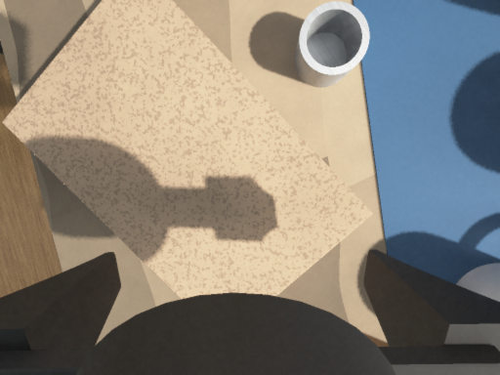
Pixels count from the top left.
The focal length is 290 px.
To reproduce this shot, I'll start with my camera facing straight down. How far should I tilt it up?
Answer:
10°
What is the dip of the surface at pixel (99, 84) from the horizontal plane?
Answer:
0°
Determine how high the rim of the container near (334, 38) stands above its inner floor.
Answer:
3 centimetres
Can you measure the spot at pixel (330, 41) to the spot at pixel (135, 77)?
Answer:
12 centimetres
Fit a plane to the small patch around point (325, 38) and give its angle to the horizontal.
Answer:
1°
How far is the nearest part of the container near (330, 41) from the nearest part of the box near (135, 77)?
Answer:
3 centimetres
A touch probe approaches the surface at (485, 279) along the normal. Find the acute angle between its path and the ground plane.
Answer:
5°
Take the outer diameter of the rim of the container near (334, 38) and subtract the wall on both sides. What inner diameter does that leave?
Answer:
3 centimetres
